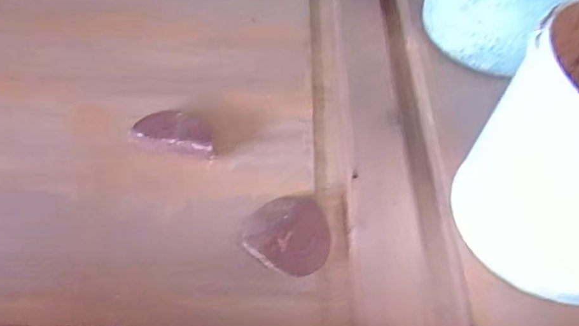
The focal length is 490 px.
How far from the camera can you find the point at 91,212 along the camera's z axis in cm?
45.8

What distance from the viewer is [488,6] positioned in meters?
0.504

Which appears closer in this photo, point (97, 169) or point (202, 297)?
point (202, 297)

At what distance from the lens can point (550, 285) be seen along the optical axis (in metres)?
0.405

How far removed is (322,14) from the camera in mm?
641

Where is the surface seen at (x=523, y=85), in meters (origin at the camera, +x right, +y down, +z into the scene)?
(0.171, -0.057, 0.365)

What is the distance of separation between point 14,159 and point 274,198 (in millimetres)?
262

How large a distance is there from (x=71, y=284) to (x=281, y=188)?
20.5 centimetres

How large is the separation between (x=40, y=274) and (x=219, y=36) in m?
0.339

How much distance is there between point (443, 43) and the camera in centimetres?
58.5

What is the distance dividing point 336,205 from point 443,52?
25.2cm

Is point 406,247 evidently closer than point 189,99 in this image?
Yes

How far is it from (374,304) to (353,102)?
0.754ft

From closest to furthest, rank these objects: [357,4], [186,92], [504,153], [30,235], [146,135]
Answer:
[504,153] → [30,235] → [146,135] → [186,92] → [357,4]

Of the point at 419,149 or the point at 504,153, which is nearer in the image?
the point at 504,153

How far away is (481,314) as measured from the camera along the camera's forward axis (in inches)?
16.47

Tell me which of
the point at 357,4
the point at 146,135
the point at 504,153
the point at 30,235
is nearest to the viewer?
the point at 504,153

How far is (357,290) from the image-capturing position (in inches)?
16.50

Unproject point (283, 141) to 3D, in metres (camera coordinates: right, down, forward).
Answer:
(-0.006, -0.022, 0.511)

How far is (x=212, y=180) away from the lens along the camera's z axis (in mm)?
470

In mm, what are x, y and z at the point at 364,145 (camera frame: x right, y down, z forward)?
(77, -18, 510)

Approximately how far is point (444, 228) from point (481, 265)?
0.149 feet

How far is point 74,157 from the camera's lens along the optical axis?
489 mm
